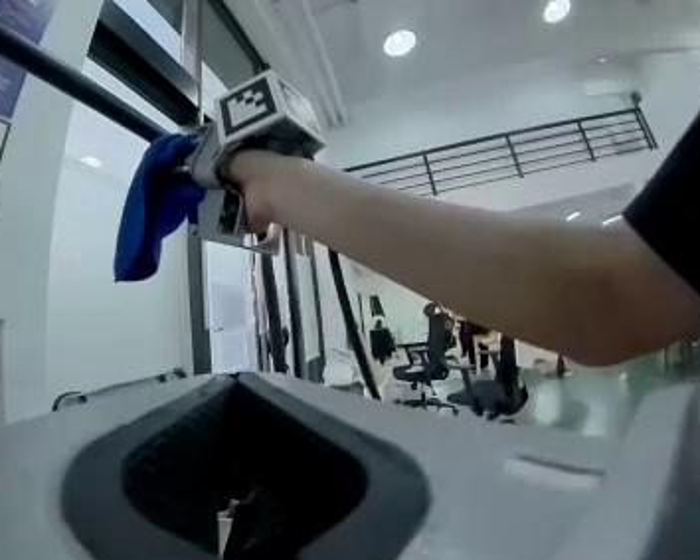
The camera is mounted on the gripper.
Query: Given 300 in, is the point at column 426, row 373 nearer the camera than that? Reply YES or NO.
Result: YES
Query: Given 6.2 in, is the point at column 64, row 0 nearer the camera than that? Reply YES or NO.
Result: NO
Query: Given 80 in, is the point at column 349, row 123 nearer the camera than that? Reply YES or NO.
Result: NO
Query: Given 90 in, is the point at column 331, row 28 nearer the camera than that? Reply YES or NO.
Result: NO
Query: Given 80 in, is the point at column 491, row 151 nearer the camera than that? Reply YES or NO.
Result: NO
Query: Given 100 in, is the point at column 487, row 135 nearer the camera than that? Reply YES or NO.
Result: NO
